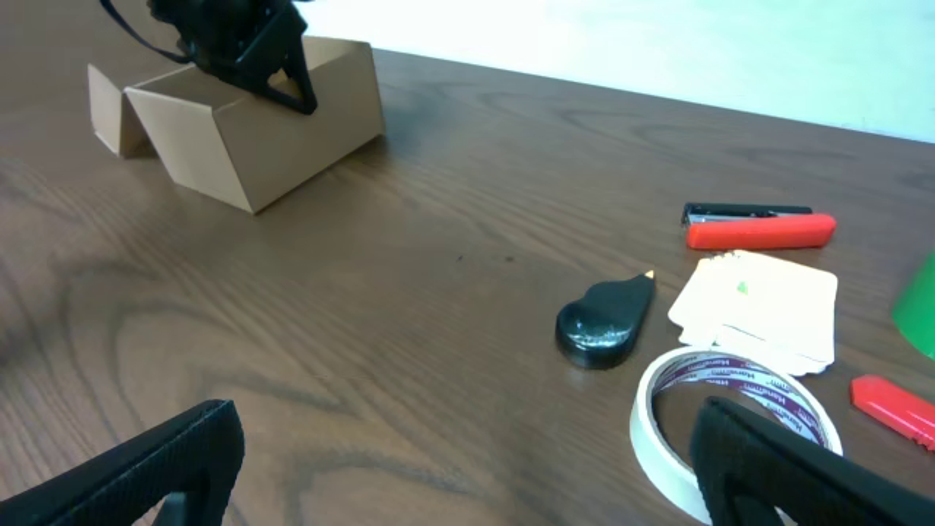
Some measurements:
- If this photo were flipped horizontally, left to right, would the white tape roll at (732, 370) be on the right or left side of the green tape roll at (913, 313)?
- Right
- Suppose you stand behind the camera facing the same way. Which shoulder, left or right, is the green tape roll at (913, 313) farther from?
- Left
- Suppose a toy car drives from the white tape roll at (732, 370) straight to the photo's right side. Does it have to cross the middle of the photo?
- No
